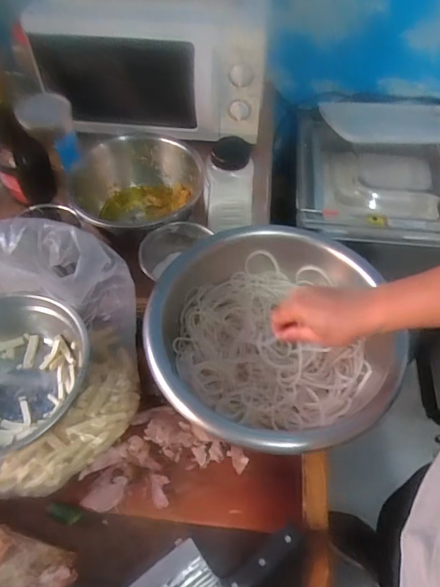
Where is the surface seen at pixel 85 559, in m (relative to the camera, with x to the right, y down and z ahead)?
(-0.166, 0.328, 0.559)

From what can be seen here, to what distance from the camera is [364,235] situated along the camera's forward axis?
1.05 m

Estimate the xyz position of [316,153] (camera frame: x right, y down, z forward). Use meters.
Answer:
(0.280, -0.407, 1.317)

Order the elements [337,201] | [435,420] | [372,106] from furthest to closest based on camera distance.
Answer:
[435,420] > [372,106] > [337,201]

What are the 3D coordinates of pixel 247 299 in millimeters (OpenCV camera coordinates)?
(45, 10, 727)

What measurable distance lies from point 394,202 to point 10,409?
0.92 meters

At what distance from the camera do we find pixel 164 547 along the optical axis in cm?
57.2

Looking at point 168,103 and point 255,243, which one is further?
point 168,103

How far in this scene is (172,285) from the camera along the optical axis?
696mm

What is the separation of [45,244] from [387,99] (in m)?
1.19

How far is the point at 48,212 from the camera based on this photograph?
2.700 ft

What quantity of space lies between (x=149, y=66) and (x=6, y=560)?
866mm

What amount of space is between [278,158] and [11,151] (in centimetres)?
108.1

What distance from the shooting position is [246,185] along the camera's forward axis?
2.531 feet

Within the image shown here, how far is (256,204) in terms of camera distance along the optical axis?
1.29 meters

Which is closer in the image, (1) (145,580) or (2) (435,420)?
(1) (145,580)

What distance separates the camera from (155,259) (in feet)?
2.78

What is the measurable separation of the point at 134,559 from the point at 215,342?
0.30 meters

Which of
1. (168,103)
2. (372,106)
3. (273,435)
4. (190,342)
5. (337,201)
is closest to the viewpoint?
(273,435)

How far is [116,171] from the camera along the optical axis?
910 millimetres

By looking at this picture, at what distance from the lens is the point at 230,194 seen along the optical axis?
0.79 m

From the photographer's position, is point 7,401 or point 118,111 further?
point 118,111

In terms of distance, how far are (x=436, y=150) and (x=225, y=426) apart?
98.9cm
